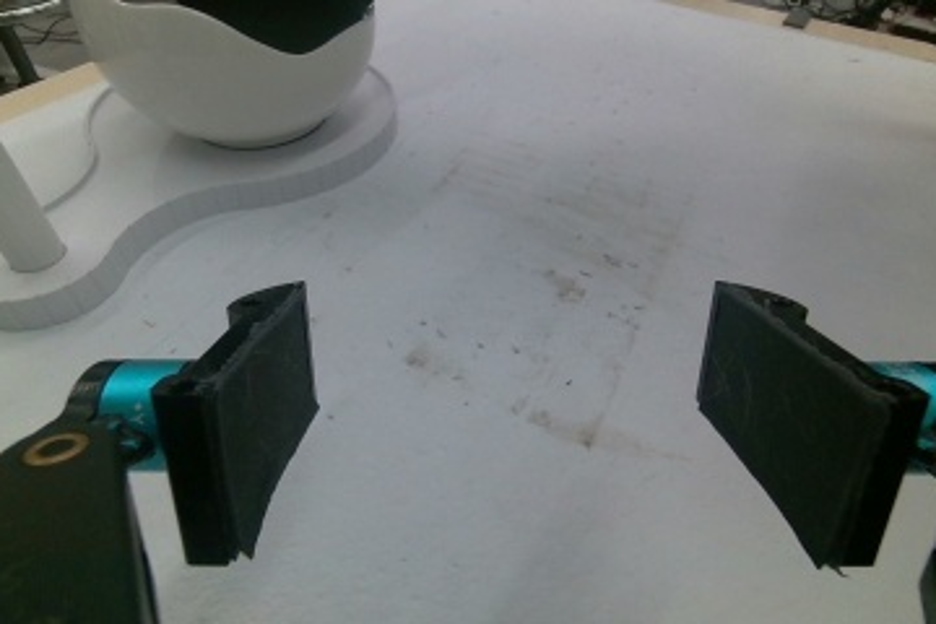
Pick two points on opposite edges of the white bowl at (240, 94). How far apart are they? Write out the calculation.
True size ≈ 11.2 cm
Edges: (102, 71), (357, 81)
Size in the image = √((357 − 102)² + (81 − 71)²) = 255 px
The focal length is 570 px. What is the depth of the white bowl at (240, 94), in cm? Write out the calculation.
Distance = focal length × true size ÷ size in the image = 570 × 11.2 ÷ 255 = 25.0 cm
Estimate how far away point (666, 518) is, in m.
0.178
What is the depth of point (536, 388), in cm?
21.1
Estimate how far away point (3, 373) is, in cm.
20.4
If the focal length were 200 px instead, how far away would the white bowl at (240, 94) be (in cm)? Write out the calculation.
Distance = focal length × true size ÷ size in the image = 200 × 11.2 ÷ 255 = 8.8 cm
